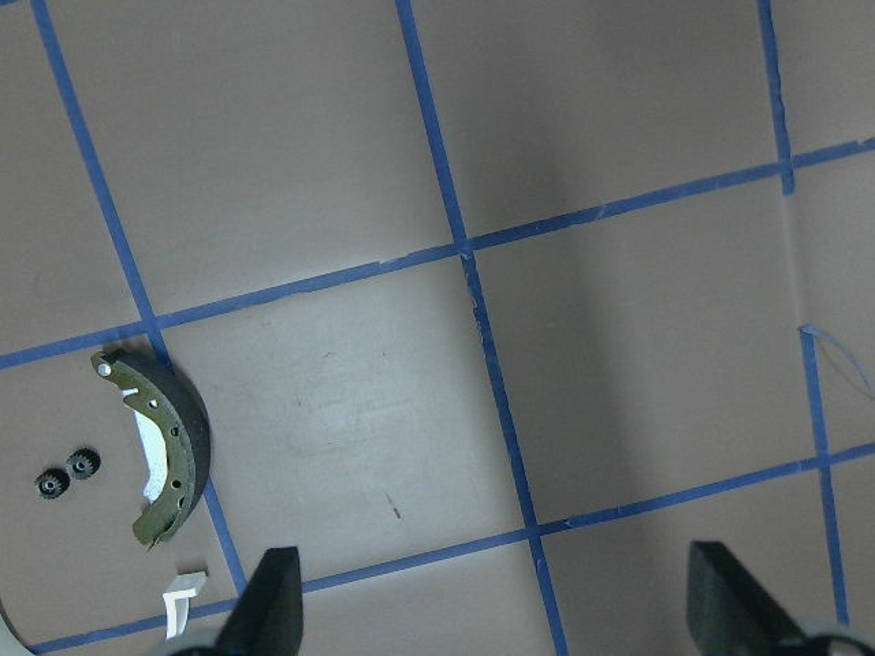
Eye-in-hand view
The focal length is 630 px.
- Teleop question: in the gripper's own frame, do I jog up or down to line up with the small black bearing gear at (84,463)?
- Down.
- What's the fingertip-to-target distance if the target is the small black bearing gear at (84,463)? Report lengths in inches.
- About 17.2 inches.
